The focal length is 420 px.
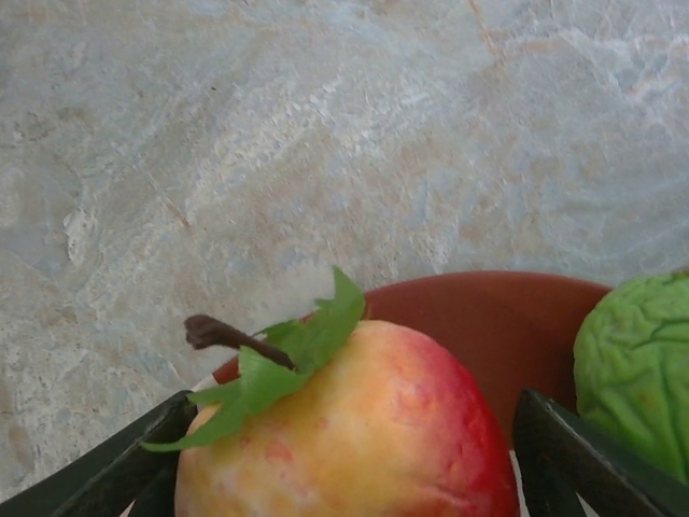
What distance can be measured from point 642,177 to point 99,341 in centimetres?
17.5

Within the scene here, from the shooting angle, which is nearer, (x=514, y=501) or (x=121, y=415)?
(x=514, y=501)

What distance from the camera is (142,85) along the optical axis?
0.401 ft

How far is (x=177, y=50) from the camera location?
12.6 centimetres

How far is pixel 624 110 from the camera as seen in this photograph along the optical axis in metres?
0.147

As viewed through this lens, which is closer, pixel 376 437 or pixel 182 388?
pixel 376 437

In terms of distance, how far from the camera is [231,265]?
11.6cm

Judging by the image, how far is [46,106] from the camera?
0.117m

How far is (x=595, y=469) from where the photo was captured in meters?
0.064

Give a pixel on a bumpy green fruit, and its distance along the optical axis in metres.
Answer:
(634, 367), 0.081 metres

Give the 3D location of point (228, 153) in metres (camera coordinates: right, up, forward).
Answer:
(-0.035, 0.031, 0.122)

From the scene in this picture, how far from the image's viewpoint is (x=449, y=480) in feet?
0.216

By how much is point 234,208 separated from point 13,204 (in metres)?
0.057

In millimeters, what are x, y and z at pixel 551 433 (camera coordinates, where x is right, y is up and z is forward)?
(37, -32, 77)

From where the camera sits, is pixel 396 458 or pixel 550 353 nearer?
pixel 396 458

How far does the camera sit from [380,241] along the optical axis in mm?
123

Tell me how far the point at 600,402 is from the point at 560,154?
85 mm

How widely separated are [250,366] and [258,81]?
9.3 centimetres
